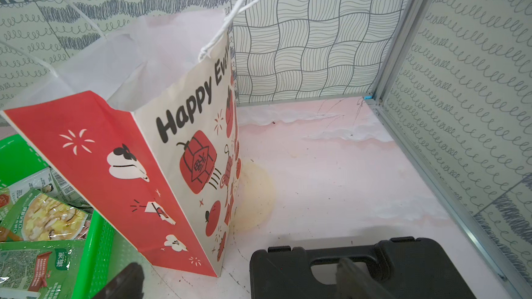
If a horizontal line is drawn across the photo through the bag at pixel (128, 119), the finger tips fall below it.
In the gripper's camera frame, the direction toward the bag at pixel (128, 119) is up.
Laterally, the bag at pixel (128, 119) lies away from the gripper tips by 2.6 inches to the left.
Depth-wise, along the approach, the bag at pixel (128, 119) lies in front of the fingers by 2.1 inches.
